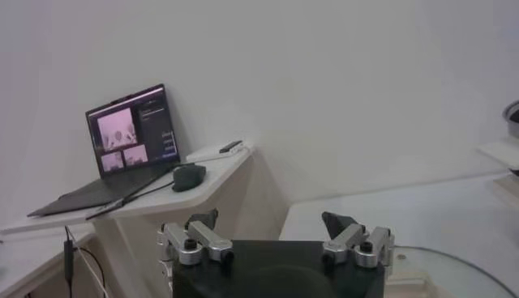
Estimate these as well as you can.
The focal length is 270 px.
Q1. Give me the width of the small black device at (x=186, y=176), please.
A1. approx. 0.061 metres

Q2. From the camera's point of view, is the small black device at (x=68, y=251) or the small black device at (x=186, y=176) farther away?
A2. the small black device at (x=68, y=251)

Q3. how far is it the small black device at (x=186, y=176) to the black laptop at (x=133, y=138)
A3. approx. 0.434 metres

